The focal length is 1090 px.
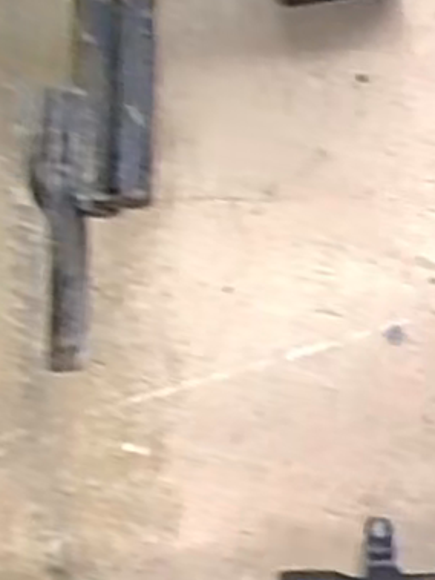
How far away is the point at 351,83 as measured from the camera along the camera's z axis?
614 mm

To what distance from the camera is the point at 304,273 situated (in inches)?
22.83

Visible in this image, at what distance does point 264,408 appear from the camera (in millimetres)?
557

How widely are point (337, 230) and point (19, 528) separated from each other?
0.743 ft

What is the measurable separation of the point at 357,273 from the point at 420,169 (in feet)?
0.233

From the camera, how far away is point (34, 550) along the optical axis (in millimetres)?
540

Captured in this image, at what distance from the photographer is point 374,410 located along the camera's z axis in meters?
0.555

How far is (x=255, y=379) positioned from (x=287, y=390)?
0.018m

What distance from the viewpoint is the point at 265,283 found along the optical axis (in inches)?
22.79

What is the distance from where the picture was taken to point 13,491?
551 millimetres

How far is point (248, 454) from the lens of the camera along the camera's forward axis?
1.804ft

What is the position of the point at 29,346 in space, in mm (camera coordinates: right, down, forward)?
(-98, 29, 573)

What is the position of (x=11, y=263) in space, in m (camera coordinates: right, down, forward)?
(-0.111, -0.015, 0.592)

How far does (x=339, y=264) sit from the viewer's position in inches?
22.90

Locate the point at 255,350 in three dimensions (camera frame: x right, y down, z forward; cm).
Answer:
(2.0, 3.2, 56.8)

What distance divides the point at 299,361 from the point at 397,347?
0.052m

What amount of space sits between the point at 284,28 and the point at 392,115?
0.083 m
